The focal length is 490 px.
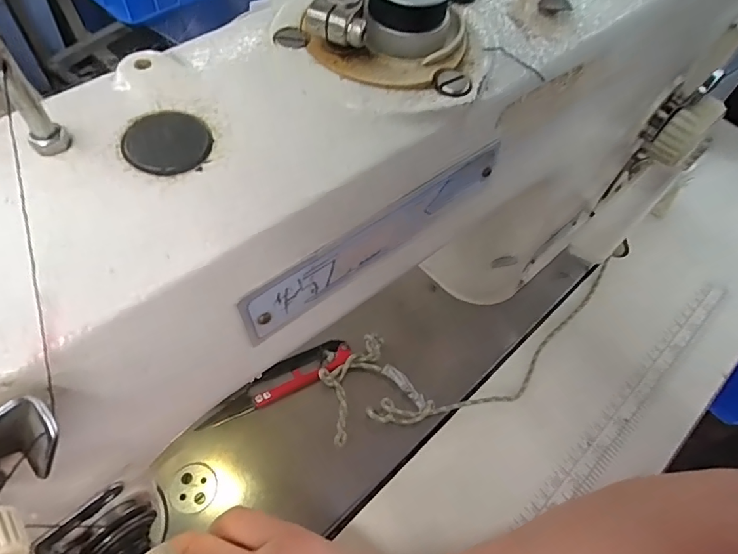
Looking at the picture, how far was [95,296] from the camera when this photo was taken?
0.10m

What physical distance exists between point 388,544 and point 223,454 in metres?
0.11

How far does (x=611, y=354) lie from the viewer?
1.138ft

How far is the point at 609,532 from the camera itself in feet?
0.81

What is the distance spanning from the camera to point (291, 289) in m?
0.14

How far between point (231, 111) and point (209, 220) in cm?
3.3

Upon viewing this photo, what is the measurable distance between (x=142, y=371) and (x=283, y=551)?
153 mm

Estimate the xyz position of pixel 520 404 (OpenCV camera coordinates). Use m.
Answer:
(0.101, 0.084, 0.324)

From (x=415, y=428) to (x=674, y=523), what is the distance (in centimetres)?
14.4

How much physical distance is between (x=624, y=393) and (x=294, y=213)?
0.992ft

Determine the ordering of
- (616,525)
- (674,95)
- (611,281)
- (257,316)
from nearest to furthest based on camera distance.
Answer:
(257,316) → (616,525) → (674,95) → (611,281)

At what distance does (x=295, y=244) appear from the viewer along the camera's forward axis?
131 millimetres

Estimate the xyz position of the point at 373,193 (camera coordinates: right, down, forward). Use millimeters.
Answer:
(1, -24, 139)

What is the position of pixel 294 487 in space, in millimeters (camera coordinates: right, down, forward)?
(-44, 125, 290)

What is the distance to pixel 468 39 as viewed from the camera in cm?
15.6

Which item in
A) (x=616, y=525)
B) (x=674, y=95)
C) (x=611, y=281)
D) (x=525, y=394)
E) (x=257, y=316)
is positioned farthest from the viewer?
(x=611, y=281)

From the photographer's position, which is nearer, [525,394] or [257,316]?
[257,316]

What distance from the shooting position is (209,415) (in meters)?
0.30

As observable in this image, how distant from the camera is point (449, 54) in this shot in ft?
0.49

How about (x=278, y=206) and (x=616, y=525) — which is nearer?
(x=278, y=206)

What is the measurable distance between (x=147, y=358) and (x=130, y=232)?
0.101ft

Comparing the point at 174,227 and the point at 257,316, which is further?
the point at 257,316

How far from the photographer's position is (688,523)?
249 mm
